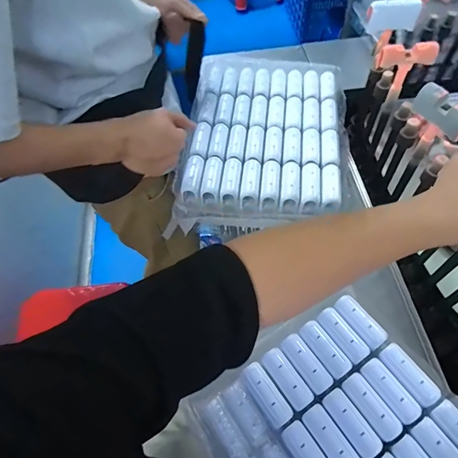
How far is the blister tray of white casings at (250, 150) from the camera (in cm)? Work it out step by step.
Edges: (179, 164), (347, 164)
True size ≈ 31.1 cm
Size in the image = 347 - 179 = 168 px
Focal length ≈ 350 px
Depth = focal length × true size / size in the image = 350 × 31.1 / 168 = 64.8 cm
